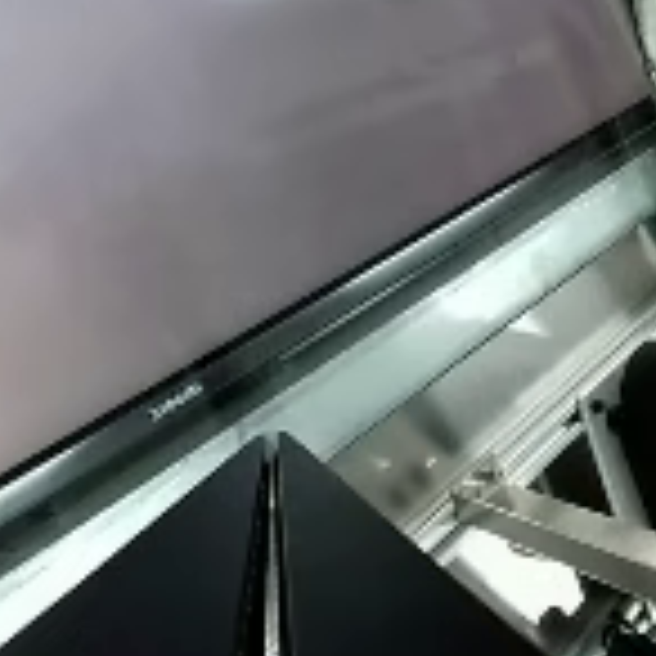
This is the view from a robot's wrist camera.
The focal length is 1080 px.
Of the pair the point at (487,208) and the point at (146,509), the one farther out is the point at (487,208).
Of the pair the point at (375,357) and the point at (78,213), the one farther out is the point at (375,357).
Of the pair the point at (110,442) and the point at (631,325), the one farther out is the point at (631,325).
